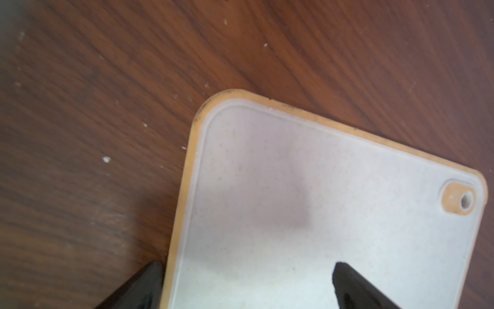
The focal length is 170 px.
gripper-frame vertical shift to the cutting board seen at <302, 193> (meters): up by 0.020
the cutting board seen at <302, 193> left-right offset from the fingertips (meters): right by 0.036
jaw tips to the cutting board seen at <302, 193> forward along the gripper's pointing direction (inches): 1.2
